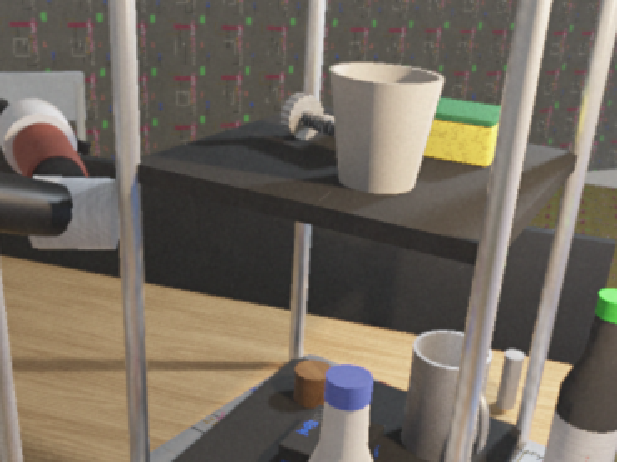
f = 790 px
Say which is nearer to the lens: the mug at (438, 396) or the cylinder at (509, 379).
the mug

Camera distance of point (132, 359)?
65.3 centimetres

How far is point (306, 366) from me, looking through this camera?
85.7 centimetres

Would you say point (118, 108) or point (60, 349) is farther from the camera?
point (60, 349)

